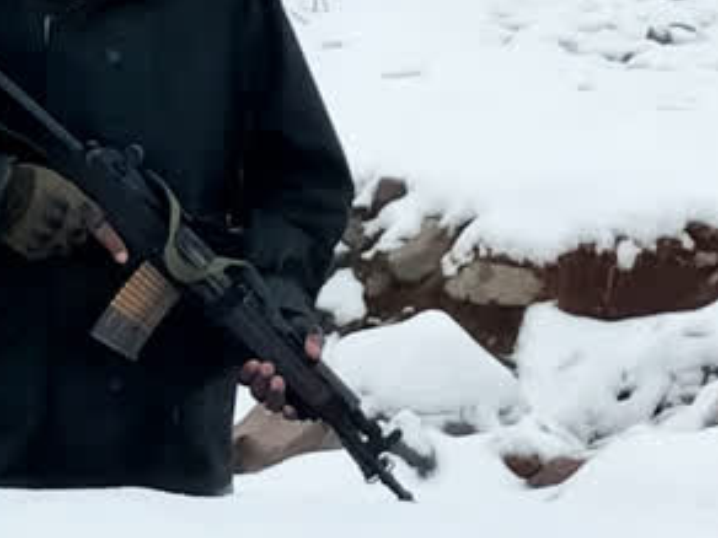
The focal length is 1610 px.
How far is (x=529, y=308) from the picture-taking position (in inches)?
173

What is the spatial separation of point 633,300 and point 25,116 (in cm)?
239

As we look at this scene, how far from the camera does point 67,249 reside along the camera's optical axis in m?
2.21

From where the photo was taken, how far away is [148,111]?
91.5 inches

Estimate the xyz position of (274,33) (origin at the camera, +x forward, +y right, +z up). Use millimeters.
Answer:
(2432, -128, 358)

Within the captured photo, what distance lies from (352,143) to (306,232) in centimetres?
236

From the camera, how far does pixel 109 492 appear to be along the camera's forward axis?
2223mm

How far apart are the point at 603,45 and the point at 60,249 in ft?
11.6

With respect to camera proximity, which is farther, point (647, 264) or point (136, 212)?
point (647, 264)

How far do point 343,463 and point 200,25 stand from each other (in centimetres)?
149

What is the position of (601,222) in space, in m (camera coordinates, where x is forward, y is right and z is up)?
(4.39, 0.64, 0.13)

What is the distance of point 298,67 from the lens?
245 cm

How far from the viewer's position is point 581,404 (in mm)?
4079

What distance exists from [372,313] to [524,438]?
82 cm

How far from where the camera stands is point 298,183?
2.47 meters

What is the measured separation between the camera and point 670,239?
4.32 meters

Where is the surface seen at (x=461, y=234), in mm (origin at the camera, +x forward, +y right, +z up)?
(4494, 277, 96)

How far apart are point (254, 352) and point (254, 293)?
0.33 feet

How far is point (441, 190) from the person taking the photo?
458cm
